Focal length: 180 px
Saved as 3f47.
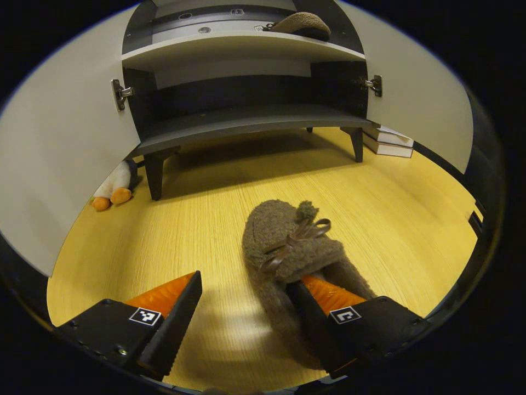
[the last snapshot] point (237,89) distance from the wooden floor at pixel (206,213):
17.0 inches.
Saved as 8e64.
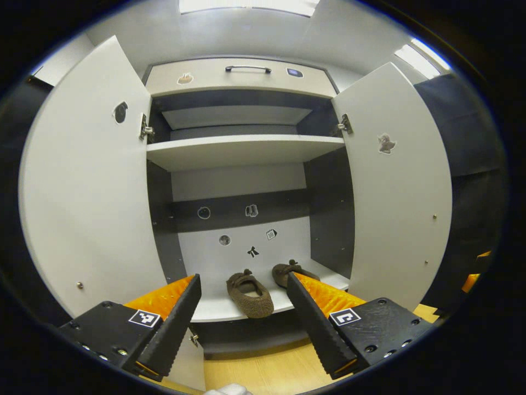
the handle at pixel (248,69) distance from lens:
13.6 inches.
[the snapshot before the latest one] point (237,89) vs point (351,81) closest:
Point (351,81).
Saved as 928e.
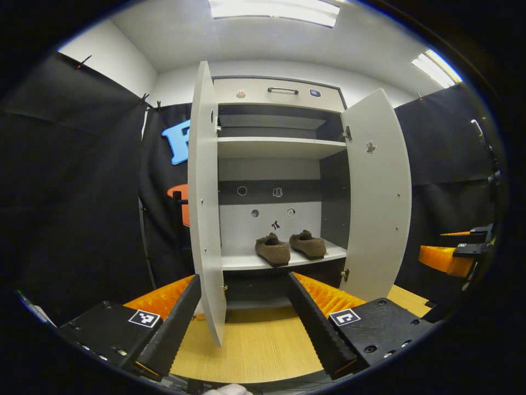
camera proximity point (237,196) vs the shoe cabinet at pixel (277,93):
The shoe cabinet at pixel (277,93).
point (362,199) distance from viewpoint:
20.8 inches.
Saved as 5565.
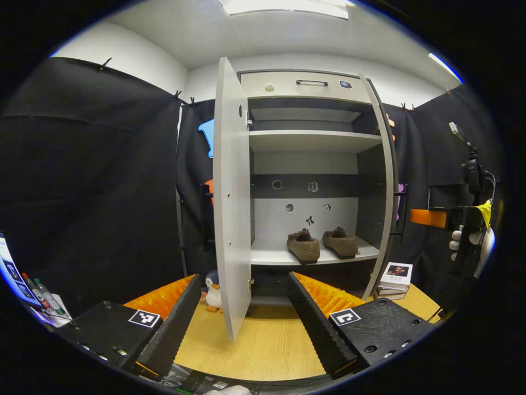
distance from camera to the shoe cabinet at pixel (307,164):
30.8 inches.
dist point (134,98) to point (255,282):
49.9 inches.
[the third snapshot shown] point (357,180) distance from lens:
21.7 inches.
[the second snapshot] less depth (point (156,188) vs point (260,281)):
Point (156,188).
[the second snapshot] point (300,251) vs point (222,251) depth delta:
3.6 inches.
